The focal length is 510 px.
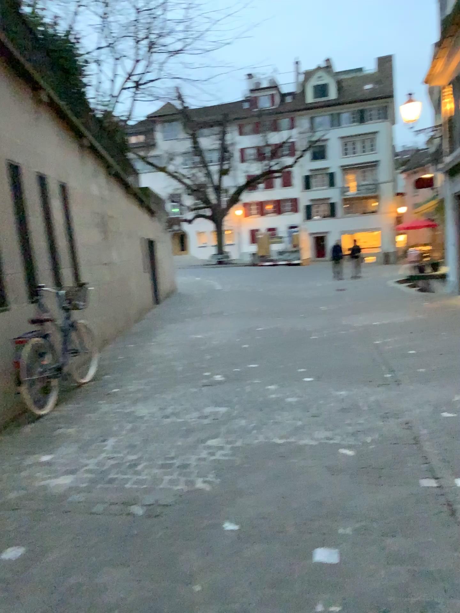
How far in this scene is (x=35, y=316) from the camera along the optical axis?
15.8ft

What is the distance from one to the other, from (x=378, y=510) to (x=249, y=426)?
1.48 m

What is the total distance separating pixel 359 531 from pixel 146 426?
2.08 meters

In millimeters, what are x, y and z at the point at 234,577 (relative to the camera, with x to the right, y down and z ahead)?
(25, 1190, 2182)

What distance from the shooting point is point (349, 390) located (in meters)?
4.86

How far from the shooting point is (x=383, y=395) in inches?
185

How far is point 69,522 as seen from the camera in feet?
8.75

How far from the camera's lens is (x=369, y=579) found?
214cm

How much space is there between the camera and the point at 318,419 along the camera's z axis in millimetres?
4152

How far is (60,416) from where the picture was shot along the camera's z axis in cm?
444

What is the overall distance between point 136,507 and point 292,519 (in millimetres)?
855

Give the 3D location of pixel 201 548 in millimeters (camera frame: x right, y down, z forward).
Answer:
(-131, 1174, 2402)

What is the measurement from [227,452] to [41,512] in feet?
4.17

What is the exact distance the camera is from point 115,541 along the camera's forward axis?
8.15ft

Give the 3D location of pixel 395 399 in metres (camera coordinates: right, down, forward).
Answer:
(1.49, 0.90, 4.55)

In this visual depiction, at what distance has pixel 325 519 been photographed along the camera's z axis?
2.62m
